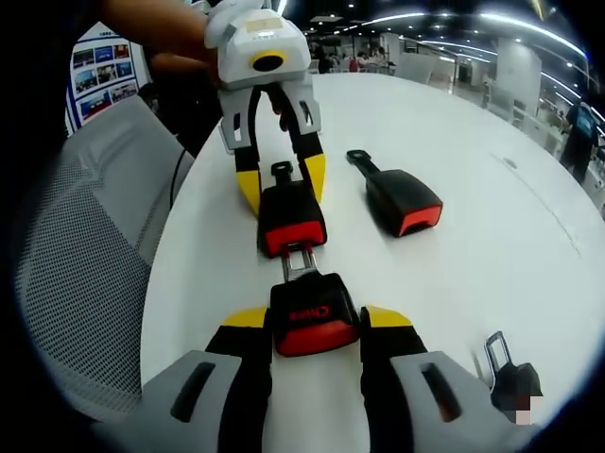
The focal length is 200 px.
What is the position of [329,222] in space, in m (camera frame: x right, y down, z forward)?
(0.019, -0.002, 0.181)

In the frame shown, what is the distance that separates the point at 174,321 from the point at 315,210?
0.151 m

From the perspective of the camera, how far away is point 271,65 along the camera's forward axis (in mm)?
123

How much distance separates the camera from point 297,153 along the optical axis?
18.8 centimetres

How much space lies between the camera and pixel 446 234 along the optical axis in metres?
0.154

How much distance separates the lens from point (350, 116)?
1.283ft

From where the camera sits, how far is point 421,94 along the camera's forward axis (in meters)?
0.623

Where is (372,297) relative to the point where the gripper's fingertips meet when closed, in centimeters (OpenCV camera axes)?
(4.1, -1.0, 0.2)

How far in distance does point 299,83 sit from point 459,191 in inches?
8.60

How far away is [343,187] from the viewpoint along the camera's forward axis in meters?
0.214

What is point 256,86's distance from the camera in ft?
0.495

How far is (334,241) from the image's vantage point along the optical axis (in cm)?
16.6

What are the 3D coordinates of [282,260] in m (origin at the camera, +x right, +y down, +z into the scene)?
(-0.021, 0.029, 0.157)

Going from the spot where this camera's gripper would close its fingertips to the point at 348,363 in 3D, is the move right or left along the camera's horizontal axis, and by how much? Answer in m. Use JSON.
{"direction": "right", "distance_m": 0.020}

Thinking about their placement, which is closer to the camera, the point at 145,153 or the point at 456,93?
the point at 145,153

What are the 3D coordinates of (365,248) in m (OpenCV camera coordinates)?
(0.046, 0.020, 0.157)

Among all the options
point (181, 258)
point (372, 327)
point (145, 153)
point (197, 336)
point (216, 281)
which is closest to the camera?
point (372, 327)

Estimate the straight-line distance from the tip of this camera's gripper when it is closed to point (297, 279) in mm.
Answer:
27

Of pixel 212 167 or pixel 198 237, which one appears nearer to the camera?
pixel 198 237

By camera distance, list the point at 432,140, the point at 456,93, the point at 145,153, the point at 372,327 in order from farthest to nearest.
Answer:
the point at 456,93 > the point at 432,140 > the point at 145,153 > the point at 372,327

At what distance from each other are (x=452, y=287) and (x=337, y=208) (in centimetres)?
12.8

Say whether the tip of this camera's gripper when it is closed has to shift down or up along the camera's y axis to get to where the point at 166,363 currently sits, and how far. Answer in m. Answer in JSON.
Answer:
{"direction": "down", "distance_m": 0.048}

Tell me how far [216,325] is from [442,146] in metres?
0.396

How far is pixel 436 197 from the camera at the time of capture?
148 mm

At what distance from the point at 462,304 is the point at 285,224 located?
0.494ft

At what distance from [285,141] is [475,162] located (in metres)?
0.329
